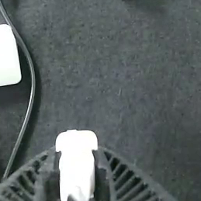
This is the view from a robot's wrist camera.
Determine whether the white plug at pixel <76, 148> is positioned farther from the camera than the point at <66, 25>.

no

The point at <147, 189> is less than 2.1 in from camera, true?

no

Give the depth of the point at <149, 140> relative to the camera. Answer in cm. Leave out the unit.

18.6

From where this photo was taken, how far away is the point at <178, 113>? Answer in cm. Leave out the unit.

18.8

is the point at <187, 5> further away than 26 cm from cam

no

